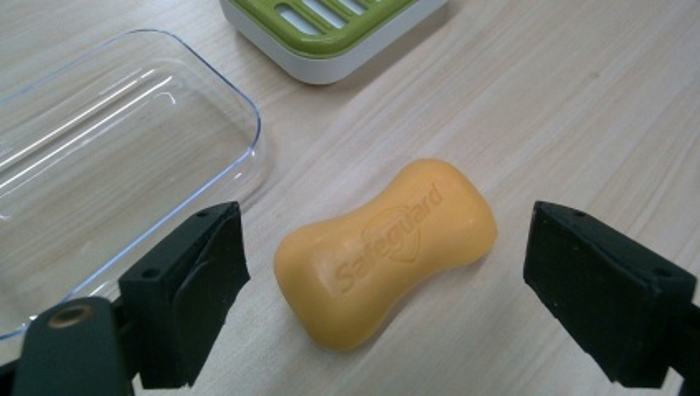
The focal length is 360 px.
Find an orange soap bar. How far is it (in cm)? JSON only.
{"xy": [354, 259], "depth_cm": 13.3}
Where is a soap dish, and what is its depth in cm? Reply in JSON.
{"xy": [319, 37], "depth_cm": 17.0}
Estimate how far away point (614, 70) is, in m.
0.217
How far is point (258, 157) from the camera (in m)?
0.181
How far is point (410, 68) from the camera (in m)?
0.208
